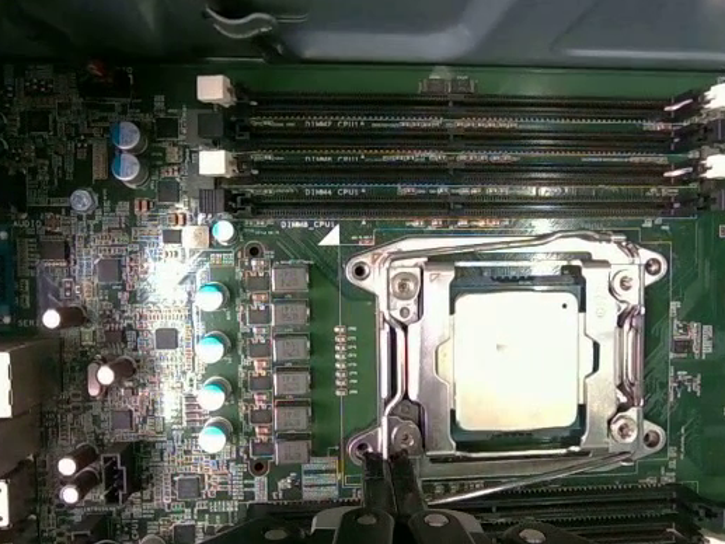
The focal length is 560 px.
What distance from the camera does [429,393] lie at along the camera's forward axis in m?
0.17

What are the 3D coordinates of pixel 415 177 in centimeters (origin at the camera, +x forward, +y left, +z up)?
(17.4, -1.7, 2.9)

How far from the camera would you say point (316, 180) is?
0.561 ft

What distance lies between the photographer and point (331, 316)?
0.568ft

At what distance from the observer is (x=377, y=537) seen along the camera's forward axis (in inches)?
4.01

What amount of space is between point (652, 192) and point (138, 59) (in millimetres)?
166

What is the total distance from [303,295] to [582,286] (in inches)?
3.42

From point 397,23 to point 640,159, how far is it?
3.48 inches

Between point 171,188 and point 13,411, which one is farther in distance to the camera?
point 171,188

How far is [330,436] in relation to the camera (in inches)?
6.82

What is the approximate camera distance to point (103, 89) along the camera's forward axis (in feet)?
0.55

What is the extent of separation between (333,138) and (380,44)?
0.101 feet

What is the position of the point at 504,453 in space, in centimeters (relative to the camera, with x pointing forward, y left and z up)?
(17.4, -4.5, -5.7)

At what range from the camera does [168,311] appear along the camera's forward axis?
0.17 m

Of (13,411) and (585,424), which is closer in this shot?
(13,411)

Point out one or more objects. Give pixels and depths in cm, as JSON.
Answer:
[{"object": "cpu", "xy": [515, 363], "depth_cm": 17.0}, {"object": "capacitors", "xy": [211, 349], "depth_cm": 16.2}, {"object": "metal-framed socket", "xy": [405, 366], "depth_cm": 17.0}]

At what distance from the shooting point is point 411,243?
0.17 meters
